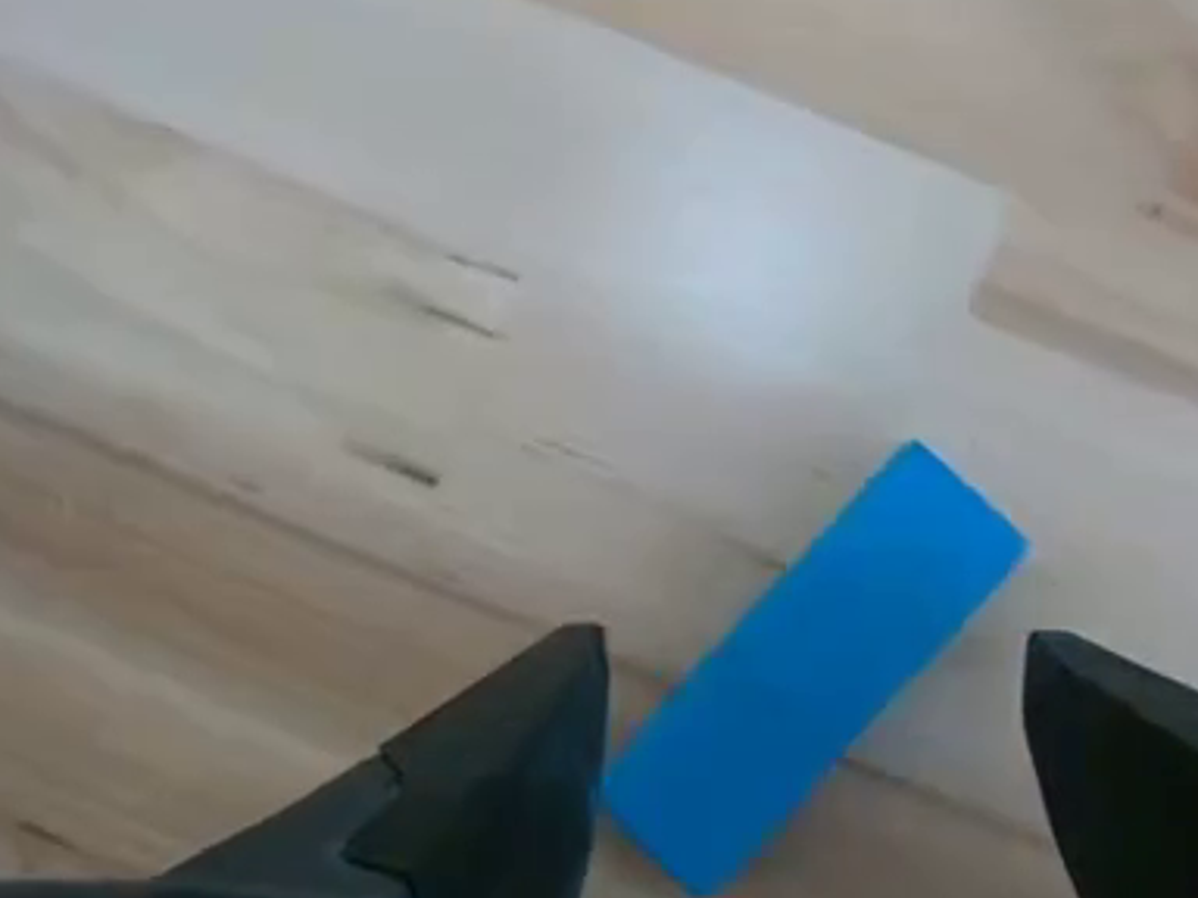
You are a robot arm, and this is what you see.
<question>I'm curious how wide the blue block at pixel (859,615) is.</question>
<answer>About 2.6 centimetres.</answer>
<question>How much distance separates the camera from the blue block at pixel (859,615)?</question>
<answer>About 16.1 centimetres.</answer>
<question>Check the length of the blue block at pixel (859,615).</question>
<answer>About 7.6 centimetres.</answer>
